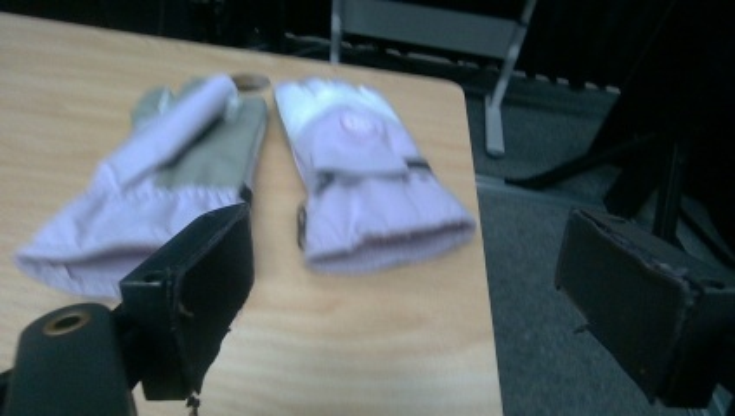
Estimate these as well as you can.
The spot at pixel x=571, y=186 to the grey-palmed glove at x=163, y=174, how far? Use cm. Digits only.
141.3
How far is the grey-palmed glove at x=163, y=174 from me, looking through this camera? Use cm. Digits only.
25.2
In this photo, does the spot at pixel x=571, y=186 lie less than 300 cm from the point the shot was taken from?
yes
